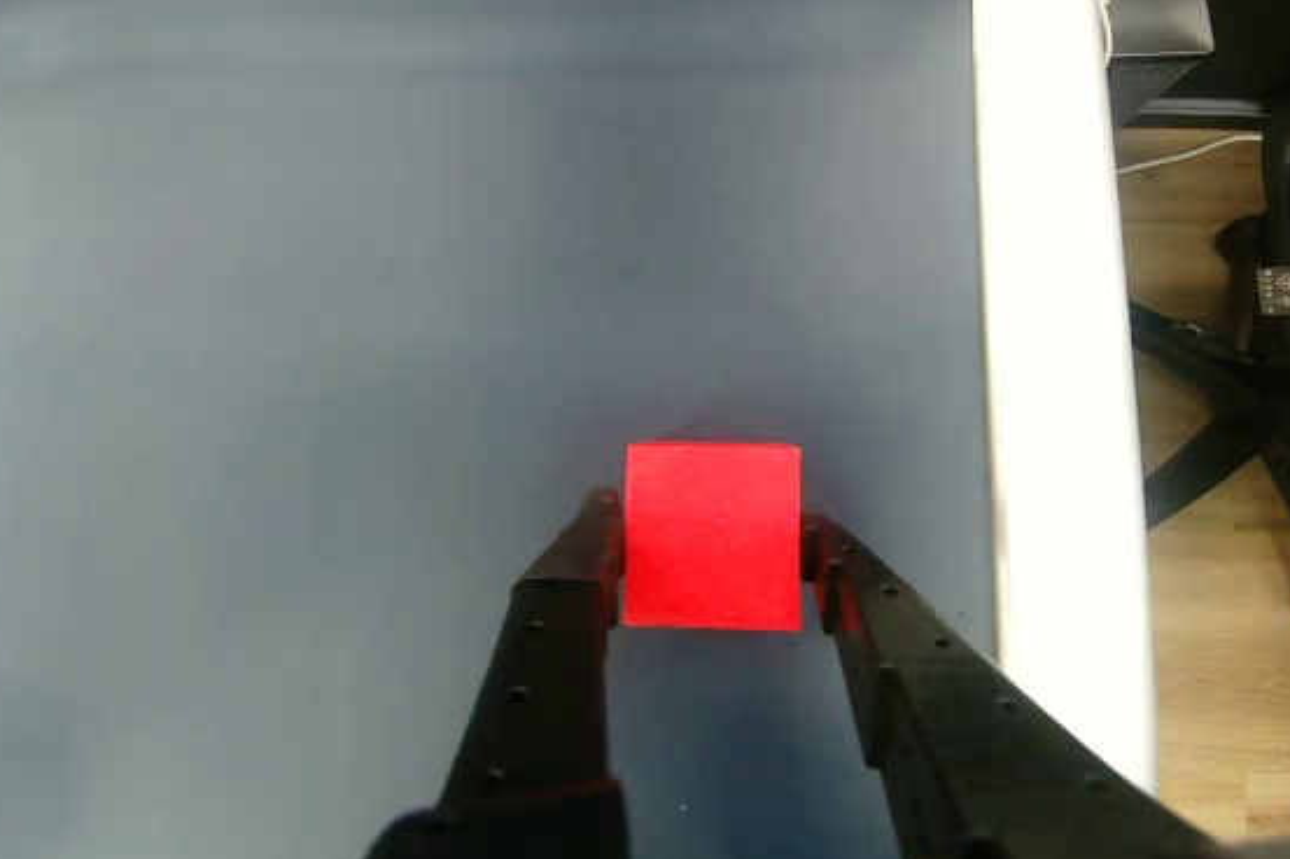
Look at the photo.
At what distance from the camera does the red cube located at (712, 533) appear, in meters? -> Roughly 0.125 meters from the viewpoint.
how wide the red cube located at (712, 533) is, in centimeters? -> roughly 3.8 centimeters
